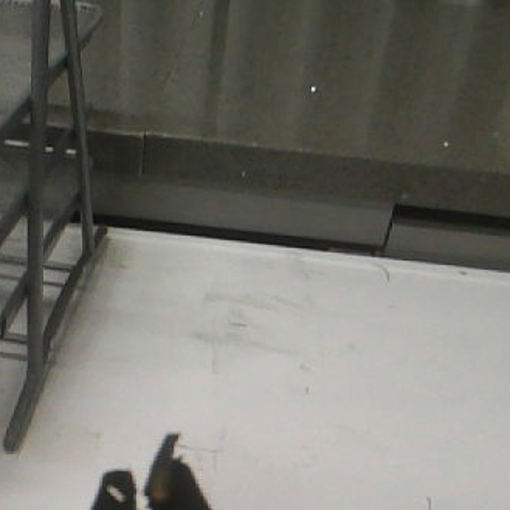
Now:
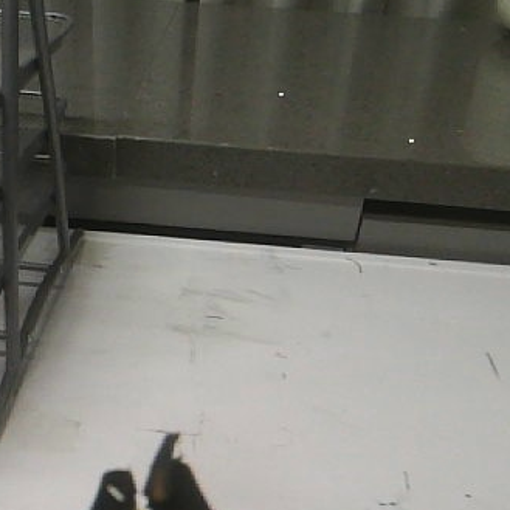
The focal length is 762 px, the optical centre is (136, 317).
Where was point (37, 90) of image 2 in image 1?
[66, 86]
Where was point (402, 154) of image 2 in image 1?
[436, 158]
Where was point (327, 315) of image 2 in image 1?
[354, 325]
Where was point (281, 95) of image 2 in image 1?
[313, 90]
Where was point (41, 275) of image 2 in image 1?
[64, 275]
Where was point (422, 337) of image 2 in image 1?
[450, 351]
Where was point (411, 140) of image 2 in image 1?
[446, 143]
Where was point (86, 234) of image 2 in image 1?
[110, 232]
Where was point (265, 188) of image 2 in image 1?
[294, 190]
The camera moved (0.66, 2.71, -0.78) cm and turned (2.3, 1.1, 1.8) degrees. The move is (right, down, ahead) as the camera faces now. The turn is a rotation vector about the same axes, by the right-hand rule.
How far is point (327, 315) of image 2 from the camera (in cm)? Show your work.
In image 1: (354, 325)
Lens distortion: small
With the camera's turn undone = (354, 325) rotated by (-2.3, -1.1, -1.8) degrees = (339, 349)
Disparity in y = 349 - 315 = 34 px
Pixels from centre = 349 - 317 = 32 px
Depth = (focal length × move down - pixels from centre × move ahead) / disparity = (762 × 2.71 - 32 × (-0.78)) / 34 = (2065.02 - (-24.96)) / 34 = 2089.98 / 34 = 61.5 cm
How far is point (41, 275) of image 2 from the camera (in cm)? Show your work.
In image 1: (64, 275)
Lens distortion: small
With the camera's turn undone = (64, 275) rotated by (-2.3, -1.1, -1.8) degrees = (49, 308)
Disparity in y = 308 - 275 = 33 px
Pixels from centre = 308 - 317 = -9 px
Depth = (focal length × move down - pixels from centre × move ahead) / disparity = (762 × 2.71 - (-9) × (-0.78)) / 33 = (2065.02 - 7.02) / 33 = 2058 / 33 = 62.4 cm
